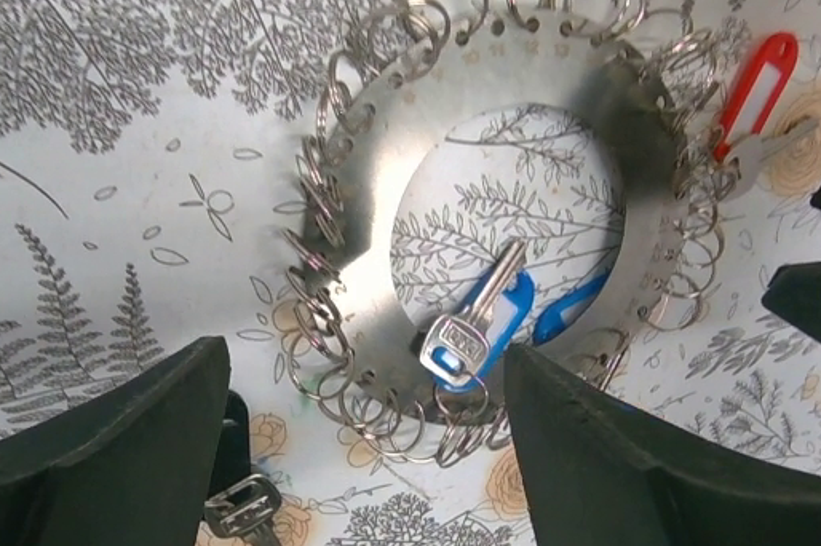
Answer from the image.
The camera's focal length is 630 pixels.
From the wrist camera's view, if the gripper slides right, is it moving away from or toward the red-tagged key located at (759, 87)?
[A] away from
[B] toward
=> [B]
Reading the objects left to right like words in a sentence, does the red-tagged key located at (759, 87) come after or before the blue-tagged key located at (550, 323)?
[A] before
[B] after
=> [B]
